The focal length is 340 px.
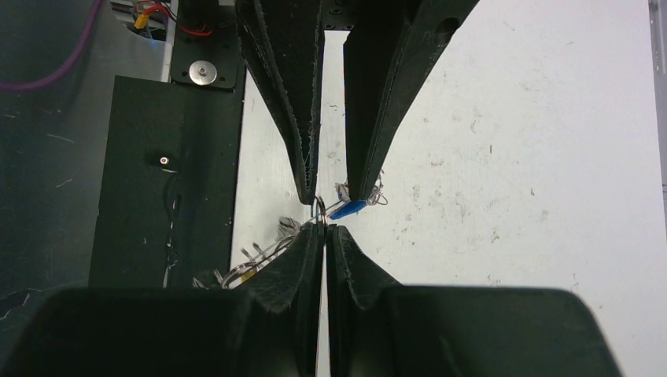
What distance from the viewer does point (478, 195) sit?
0.47 meters

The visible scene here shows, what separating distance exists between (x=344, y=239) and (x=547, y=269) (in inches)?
19.47

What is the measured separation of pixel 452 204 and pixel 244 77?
0.31m

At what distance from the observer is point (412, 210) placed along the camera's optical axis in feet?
1.45

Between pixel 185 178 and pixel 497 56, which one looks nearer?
pixel 185 178

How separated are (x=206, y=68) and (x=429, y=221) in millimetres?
328

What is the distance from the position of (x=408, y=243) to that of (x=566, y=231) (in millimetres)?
269

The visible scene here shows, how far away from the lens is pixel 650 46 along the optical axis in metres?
0.62

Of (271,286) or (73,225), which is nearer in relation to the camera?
(271,286)

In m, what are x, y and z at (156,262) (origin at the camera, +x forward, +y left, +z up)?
(0.349, 0.180, -0.077)

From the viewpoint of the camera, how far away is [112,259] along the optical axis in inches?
13.32

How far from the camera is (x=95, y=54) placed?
35.7 centimetres

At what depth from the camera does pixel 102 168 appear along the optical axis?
347 millimetres

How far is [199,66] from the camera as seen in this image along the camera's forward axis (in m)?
0.38

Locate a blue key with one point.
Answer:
(347, 209)

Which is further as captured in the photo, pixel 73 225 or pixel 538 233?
pixel 538 233

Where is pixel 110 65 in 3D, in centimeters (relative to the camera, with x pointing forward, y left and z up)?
(36.0, 23.5, 13.1)

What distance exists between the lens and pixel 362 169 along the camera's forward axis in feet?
0.46
